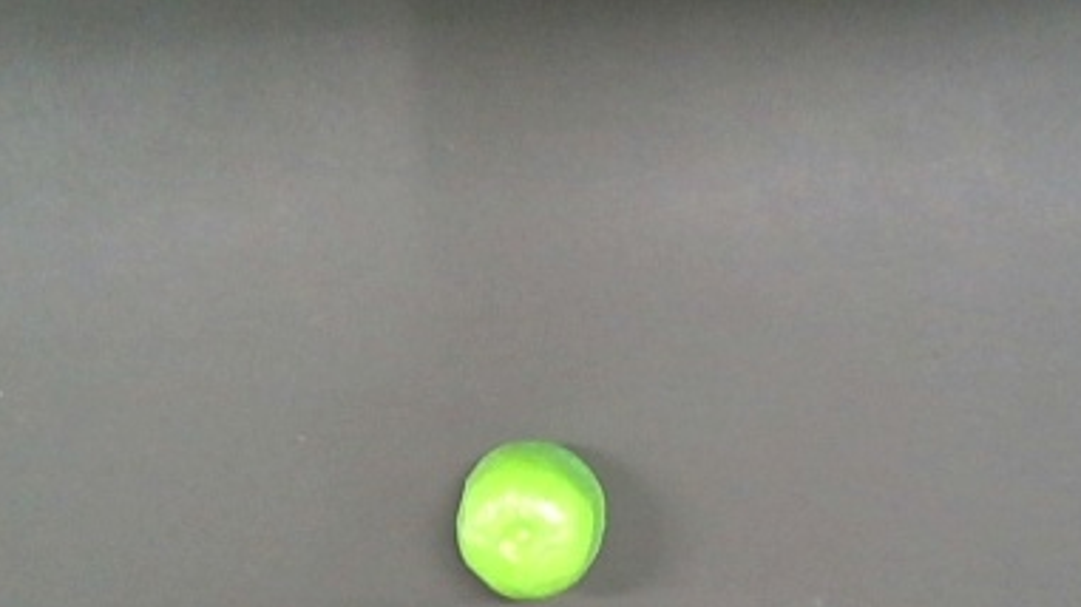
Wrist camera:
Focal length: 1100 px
the apple located at (531, 520) width, estimated	7.4 cm
the apple located at (531, 520) distance to camera	52.4 cm
